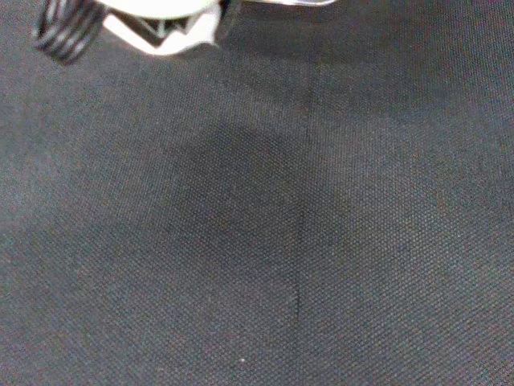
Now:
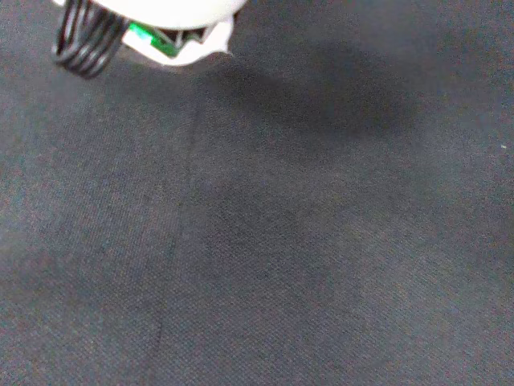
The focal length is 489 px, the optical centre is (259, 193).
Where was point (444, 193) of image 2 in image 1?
out of view
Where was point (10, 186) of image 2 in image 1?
[130, 154]
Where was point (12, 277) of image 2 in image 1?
[141, 247]
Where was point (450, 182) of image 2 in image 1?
out of view
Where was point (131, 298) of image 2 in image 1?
[262, 271]
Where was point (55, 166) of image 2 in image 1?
[172, 134]
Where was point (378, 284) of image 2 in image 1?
out of view
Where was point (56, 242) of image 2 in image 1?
[181, 212]
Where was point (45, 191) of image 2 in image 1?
[165, 160]
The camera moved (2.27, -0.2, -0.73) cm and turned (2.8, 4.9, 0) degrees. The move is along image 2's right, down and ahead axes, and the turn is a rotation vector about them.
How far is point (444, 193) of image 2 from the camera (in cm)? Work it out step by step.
In image 1: out of view, so can't triangulate
Depth ≈ 14.1 cm
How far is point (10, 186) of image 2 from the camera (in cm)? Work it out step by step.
In image 1: (130, 154)
Lens distortion: small
Without the rotation = (130, 154) rotated by (-2.8, -4.9, 0) degrees = (85, 177)
Parallax in x = 85 - 10 = 75 px
Pixels from centre = 85 - 259 = -174 px
Depth = (focal length × move right - pixels from centre × move ahead) / parallax = (489 × 2.27 - (-174) × (-0.73)) / 75 = (1110.03 - 127.02) / 75 = 983.01 / 75 = 13.1 cm
